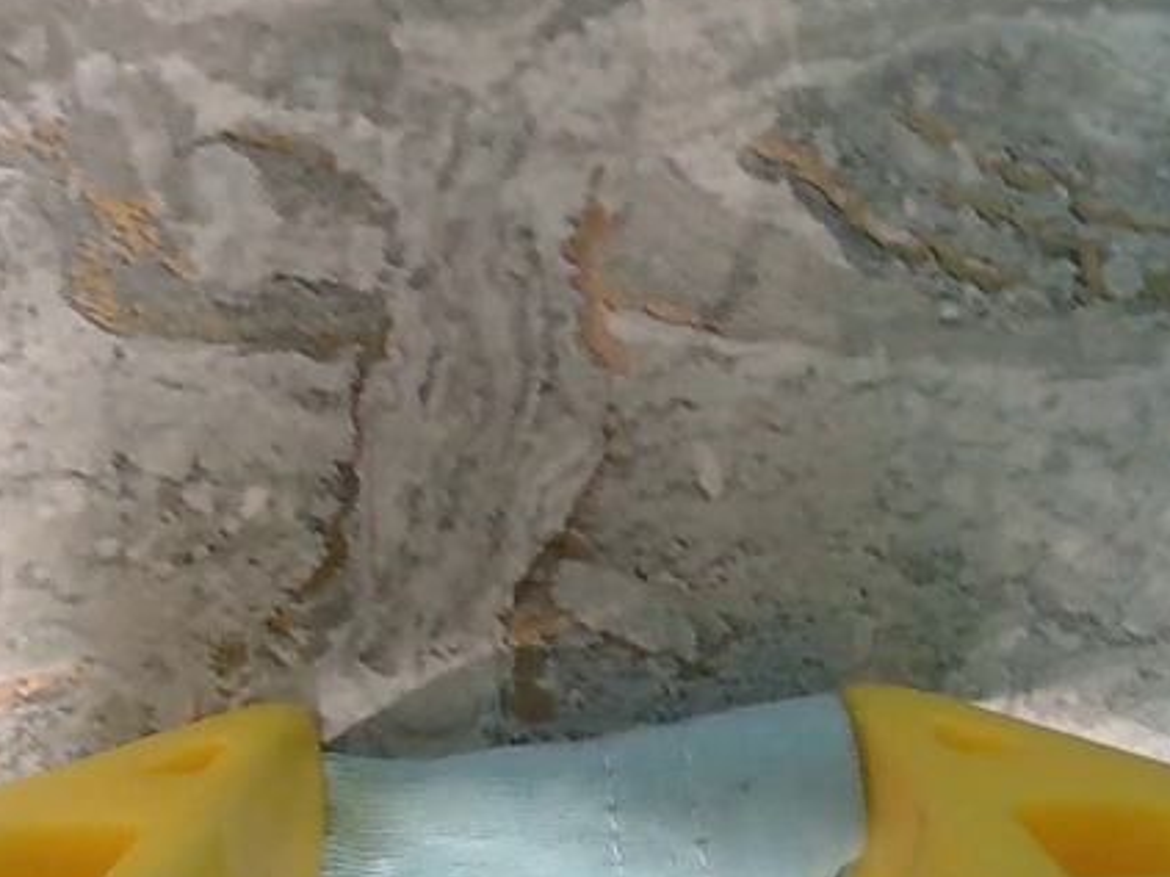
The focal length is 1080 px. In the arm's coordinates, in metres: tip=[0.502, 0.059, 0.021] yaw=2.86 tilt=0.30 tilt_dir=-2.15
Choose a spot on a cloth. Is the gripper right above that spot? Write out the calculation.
Cloth: pixel (659, 861)
Where the gripper would land: (574, 744)
Offset right in the picture ≈ 0.006 m
Offset up in the picture ≈ -0.008 m
Picture right, in the arm's axes = (cos(yaw), sin(yaw)) = (cos(2.86), sin(2.86)) = (-0.961, 0.278)
Picture up, in the arm's axes = (-sin(yaw), cos(yaw)) = (-0.278, -0.961)
Move = offset right × picture right + offset up × picture up = 0.006 × (-0.961, 0.278) + (-0.008) × (-0.278, -0.961) = (-0.004, 0.009) m
Target = tip + move = (0.502, 0.059) + (-0.004, 0.009) = (0.498, 0.068) m
Distance to move = √((-0.004)² + 0.009²) = 0.010 m
Lined up (within 0.02 m)? 0.010 < 0.02, so yes
